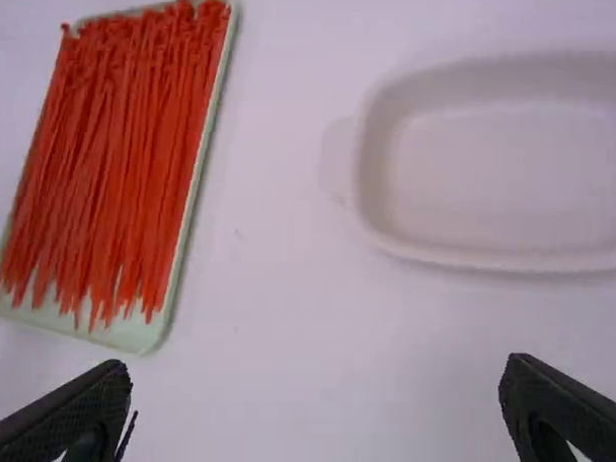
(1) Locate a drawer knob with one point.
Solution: Not in frame
